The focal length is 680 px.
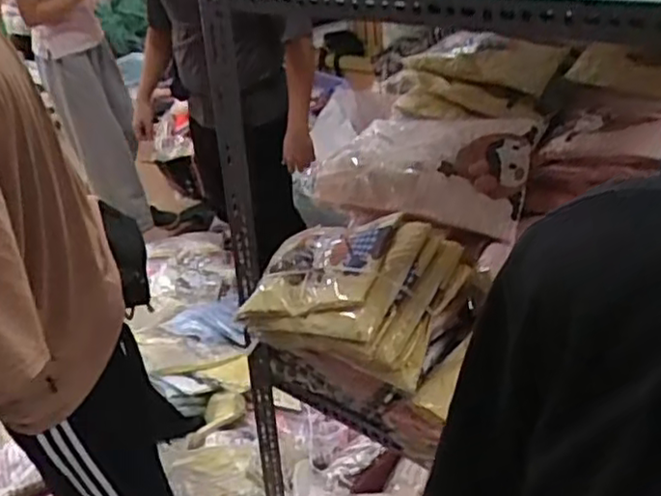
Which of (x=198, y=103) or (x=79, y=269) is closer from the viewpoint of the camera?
(x=79, y=269)

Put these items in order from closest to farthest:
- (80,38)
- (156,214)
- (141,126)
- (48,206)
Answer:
(48,206) < (141,126) < (80,38) < (156,214)

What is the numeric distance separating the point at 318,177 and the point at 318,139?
1.879 metres

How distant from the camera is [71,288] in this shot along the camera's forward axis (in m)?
0.927

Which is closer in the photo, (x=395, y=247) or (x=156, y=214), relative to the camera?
(x=395, y=247)

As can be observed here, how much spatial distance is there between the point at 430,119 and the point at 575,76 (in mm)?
232

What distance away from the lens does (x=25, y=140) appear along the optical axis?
2.573 feet

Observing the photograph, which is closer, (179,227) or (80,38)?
(80,38)

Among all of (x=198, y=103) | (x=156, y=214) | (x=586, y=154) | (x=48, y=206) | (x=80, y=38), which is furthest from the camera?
(x=156, y=214)

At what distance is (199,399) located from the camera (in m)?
1.779

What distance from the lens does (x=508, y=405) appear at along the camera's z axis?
30.8 cm

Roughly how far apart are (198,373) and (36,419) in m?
0.860

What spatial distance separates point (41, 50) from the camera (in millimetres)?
2286

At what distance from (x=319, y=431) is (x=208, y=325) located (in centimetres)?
47.3

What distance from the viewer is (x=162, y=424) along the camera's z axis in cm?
173.4

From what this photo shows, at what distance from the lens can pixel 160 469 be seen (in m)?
1.402

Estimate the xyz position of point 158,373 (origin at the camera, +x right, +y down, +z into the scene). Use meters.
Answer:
(-0.443, 0.325, 1.758)

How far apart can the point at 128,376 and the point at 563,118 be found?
118.7 cm

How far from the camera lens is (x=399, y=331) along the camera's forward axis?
85.9 centimetres

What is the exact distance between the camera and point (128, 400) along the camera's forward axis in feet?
5.497

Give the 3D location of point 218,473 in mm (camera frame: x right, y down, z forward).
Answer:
(-238, 480, 1452)

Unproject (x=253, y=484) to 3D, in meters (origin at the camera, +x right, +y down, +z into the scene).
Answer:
(-0.164, 0.504, 1.452)

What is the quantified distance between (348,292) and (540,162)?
13.83 inches
